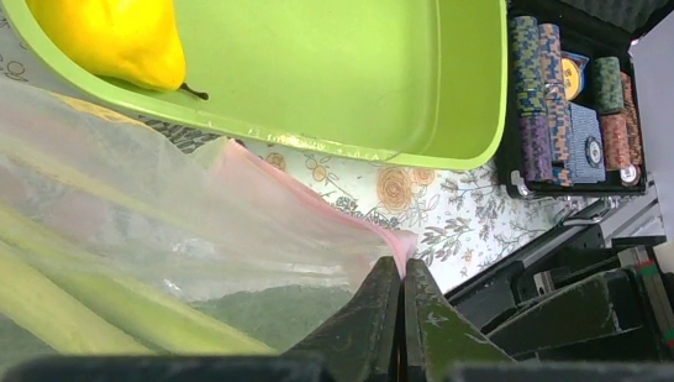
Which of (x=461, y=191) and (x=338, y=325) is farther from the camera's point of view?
(x=461, y=191)

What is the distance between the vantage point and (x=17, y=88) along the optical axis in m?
0.31

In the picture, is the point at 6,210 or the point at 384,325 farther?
the point at 6,210

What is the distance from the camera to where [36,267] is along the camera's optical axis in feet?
1.00

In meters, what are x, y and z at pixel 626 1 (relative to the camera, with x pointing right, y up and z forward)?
(0.367, 0.241, 0.631)

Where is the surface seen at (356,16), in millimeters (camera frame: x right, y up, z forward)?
(18, 148, 456)

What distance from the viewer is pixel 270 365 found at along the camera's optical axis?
3.4 cm

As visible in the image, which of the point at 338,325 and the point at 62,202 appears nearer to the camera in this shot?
the point at 338,325

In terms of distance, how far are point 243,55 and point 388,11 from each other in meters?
0.16

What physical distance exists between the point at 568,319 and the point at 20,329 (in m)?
0.28

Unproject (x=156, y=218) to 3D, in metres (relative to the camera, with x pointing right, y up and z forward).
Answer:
(-0.108, -0.017, 0.340)

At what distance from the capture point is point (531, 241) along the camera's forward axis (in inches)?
22.62

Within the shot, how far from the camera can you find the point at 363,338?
0.285ft

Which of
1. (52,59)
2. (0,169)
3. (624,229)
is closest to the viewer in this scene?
(52,59)

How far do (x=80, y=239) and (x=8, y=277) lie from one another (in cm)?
3.9

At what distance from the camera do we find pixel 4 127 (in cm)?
30.5

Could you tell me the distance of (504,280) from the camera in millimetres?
534

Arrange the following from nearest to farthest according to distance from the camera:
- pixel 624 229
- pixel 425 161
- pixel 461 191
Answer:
1. pixel 425 161
2. pixel 461 191
3. pixel 624 229

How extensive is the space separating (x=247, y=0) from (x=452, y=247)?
0.28 meters

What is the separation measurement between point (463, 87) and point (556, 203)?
0.23 metres

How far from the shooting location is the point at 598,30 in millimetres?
645

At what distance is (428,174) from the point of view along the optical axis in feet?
1.60

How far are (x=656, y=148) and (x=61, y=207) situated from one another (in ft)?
2.60
